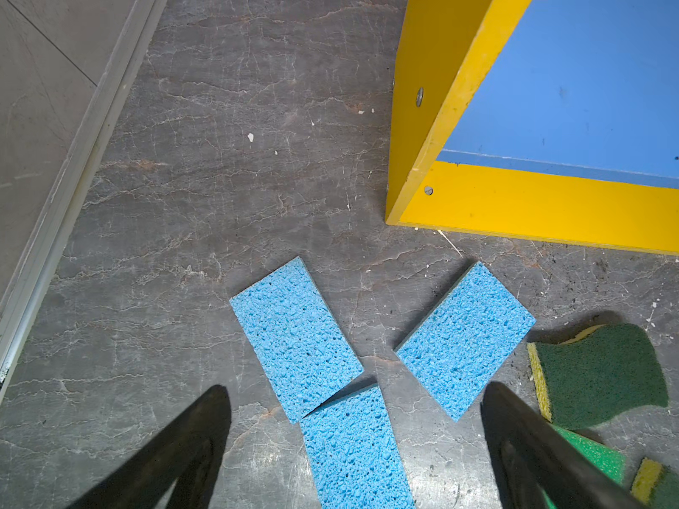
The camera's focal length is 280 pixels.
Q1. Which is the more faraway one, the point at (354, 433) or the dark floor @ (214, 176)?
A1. The dark floor @ (214, 176), by depth.

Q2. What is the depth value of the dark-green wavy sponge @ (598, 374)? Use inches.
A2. Somewhere near 9.8 inches.

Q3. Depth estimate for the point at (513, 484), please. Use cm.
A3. Roughly 7.9 centimetres.

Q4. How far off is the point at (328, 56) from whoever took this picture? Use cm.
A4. 34.6 centimetres, roughly.

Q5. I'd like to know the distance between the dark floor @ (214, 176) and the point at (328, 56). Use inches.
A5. About 7.7 inches apart.

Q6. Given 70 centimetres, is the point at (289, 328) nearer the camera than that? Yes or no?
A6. Yes.

